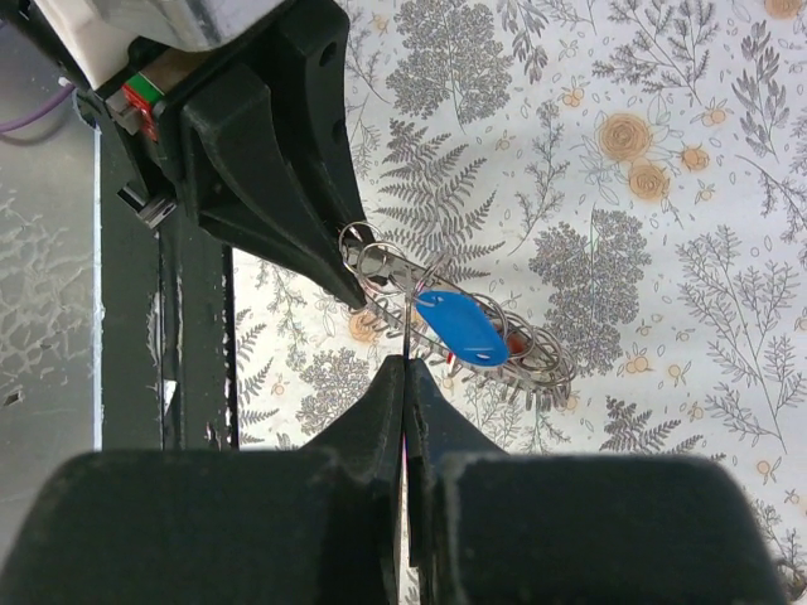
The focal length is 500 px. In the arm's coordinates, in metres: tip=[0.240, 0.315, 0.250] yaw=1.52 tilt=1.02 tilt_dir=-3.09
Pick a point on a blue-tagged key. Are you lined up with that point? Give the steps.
Blue-tagged key: pixel (452, 314)
Spot straight below the gripper: (457, 373)
Gap right in the picture ≈ 0.013 m
Gap up in the picture ≈ 0.018 m
Picture right, in the arm's axes = (cos(yaw), sin(yaw)) = (cos(1.52), sin(1.52)) = (0.051, 0.999)
Picture up, in the arm's axes = (-sin(yaw), cos(yaw)) = (-0.999, 0.051)
Move = gap right × picture right + gap up × picture up = 0.013 × (0.051, 0.999) + 0.018 × (-0.999, 0.051) = (-0.017, 0.014) m
Target = tip + move = (0.240, 0.315) + (-0.017, 0.014) = (0.223, 0.329) m
Length of the move = √((-0.017)² + 0.014²) = 0.022 m
Lined up (within 0.02 m)? 0.022 ≥ 0.02, so no
